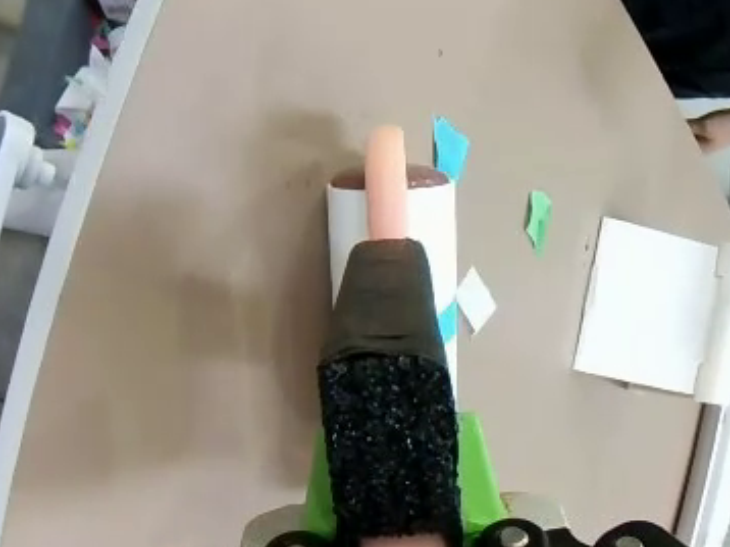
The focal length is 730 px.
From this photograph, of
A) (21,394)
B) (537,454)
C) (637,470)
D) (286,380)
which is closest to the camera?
(21,394)

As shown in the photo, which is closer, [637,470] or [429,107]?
[429,107]

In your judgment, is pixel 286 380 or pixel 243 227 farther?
pixel 286 380

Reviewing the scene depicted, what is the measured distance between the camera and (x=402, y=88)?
0.287 metres

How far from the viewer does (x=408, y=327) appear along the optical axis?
11.5 cm

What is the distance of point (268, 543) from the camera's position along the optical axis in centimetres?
11.0

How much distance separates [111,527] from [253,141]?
12.8 cm

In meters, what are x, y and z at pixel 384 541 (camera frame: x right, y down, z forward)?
(0.003, 0.041, 0.108)

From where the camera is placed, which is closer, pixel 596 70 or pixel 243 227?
pixel 243 227

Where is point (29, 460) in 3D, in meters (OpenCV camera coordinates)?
(-0.091, 0.050, 0.181)

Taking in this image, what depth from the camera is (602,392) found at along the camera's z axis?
0.503 meters

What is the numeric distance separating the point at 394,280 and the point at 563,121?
298mm

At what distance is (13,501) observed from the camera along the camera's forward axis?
178mm

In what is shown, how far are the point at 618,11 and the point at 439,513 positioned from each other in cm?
43.9

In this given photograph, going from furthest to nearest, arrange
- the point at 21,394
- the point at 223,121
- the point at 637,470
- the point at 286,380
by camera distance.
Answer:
1. the point at 637,470
2. the point at 286,380
3. the point at 223,121
4. the point at 21,394

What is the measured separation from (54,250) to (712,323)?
1.334 feet

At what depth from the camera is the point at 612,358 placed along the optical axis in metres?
0.452

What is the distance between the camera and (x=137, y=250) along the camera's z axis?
0.664 ft

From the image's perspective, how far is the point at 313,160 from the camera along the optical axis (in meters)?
0.254

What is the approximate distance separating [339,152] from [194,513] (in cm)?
13.5

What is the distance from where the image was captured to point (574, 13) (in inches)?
15.75

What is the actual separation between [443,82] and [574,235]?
0.166 m

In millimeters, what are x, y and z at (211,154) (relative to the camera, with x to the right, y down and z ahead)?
(-47, -36, 219)
